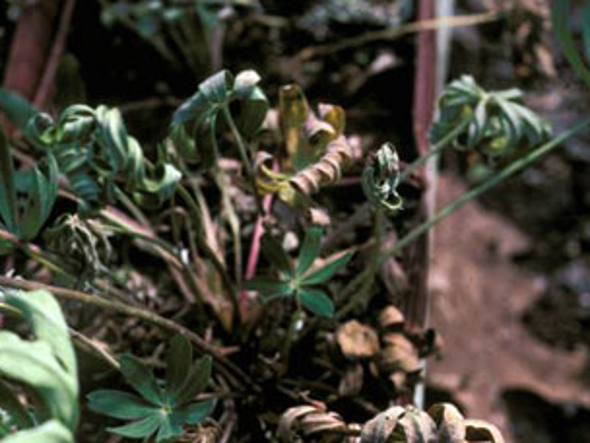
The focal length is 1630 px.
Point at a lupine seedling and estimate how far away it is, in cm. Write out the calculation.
Position in the image: (160, 395)
Endpoints: (98, 412), (208, 374)
Apparent size = sqrt((208 - 98)**2 + (412 - 374)**2) = 116 px
Actual size ~ 4.3 cm
Depth = focal length * actual size / apparent size = 1630 * 4.3 / 116 = 60.4 cm
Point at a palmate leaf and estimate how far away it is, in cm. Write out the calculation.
Position in the image: (101, 158)
Endpoints: (35, 117), (171, 197)
Apparent size = sqrt((171 - 35)**2 + (197 - 117)**2) = 158 px
Actual size ~ 6.2 cm
Depth = focal length * actual size / apparent size = 1630 * 6.2 / 158 = 64.0 cm
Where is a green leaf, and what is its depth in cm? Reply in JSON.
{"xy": [2, 173], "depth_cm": 60.0}
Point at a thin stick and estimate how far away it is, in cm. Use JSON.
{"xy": [86, 300], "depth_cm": 60.6}
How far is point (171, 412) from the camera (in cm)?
59.7
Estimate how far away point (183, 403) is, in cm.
60.0
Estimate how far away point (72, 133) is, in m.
0.623
